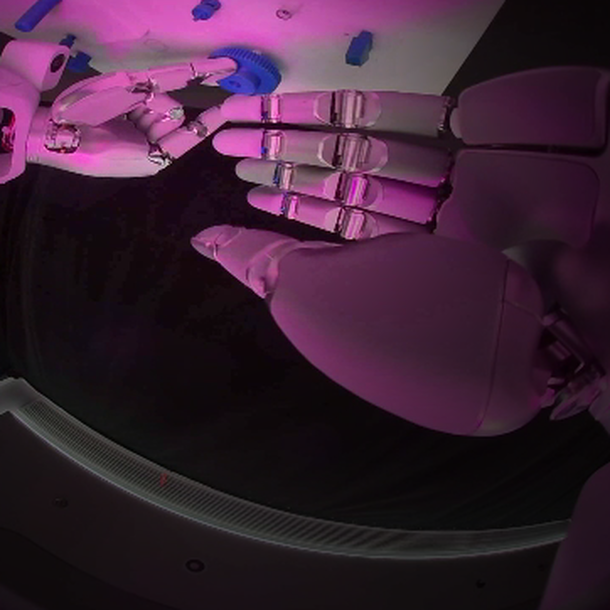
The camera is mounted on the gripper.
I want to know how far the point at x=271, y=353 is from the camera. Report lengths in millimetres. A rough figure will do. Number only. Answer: 676
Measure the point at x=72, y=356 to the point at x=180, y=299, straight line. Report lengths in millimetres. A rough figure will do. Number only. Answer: 646
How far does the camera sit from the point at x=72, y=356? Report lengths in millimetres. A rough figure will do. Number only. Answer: 853
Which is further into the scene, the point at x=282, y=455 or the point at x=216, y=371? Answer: point at x=282, y=455
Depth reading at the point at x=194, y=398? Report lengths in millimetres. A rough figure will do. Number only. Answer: 797
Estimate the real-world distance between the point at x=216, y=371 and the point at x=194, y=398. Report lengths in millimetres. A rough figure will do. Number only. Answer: 174
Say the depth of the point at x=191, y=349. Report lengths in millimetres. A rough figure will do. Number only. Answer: 719
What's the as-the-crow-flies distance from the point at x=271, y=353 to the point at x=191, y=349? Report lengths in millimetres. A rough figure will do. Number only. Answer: 223
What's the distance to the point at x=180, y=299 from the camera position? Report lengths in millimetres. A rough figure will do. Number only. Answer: 660
